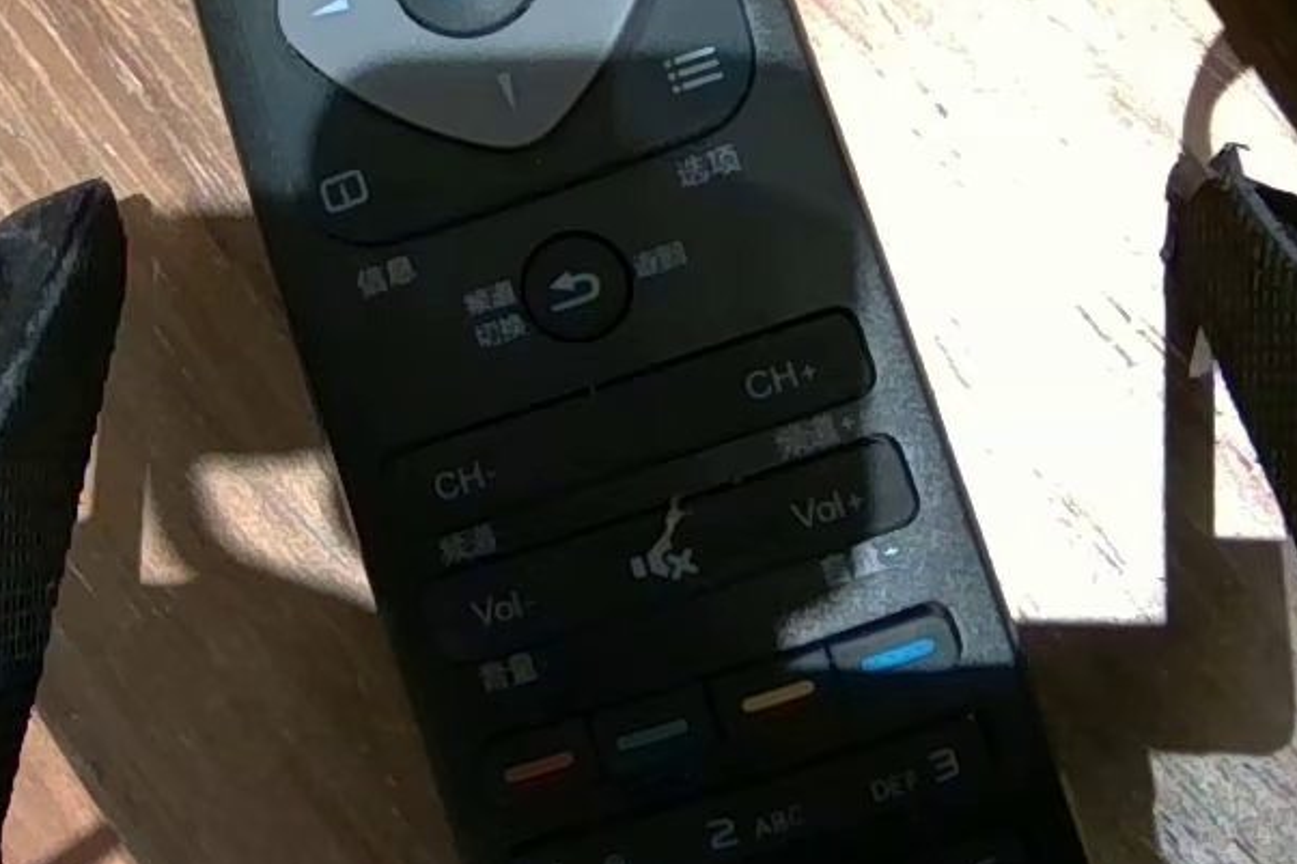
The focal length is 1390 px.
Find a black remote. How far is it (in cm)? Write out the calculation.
Location: (673, 550)
Edges: (299, 350), (848, 170)
Size in pixels = √((848 - 299)² + (350 - 170)²) = 578 px
True size ≈ 4.7 cm
Depth = focal length · true size / size in pixels = 1390 · 4.7 / 578 = 11.3 cm
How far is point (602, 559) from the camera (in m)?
0.111
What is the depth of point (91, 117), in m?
0.131
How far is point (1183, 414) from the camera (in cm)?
11.9
